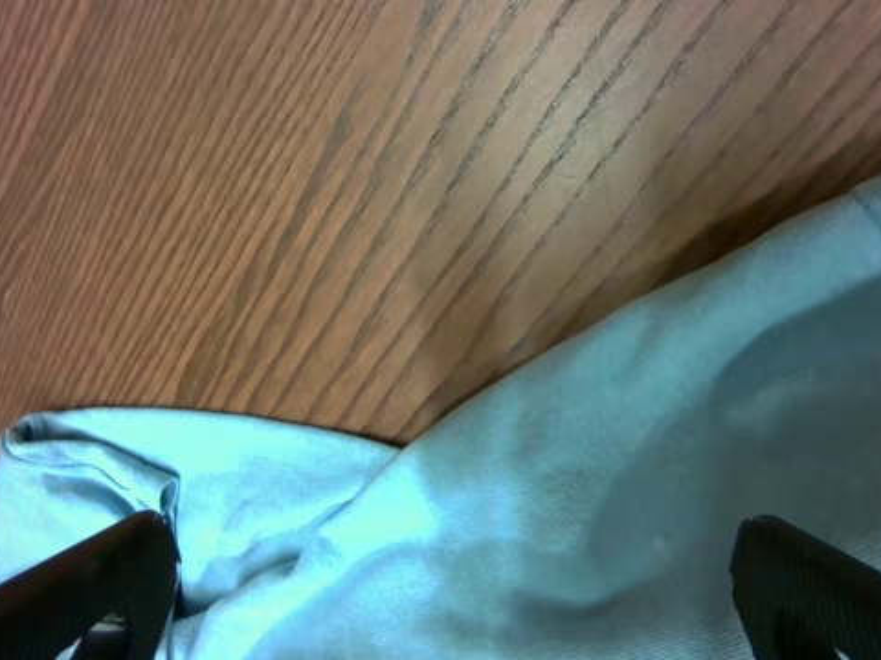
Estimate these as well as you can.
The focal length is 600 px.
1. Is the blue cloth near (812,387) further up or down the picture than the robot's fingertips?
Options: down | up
up
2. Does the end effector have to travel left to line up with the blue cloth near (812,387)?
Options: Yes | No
No
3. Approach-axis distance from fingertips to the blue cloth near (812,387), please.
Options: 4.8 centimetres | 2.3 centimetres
4.8 centimetres
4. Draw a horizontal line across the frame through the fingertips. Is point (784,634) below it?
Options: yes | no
yes
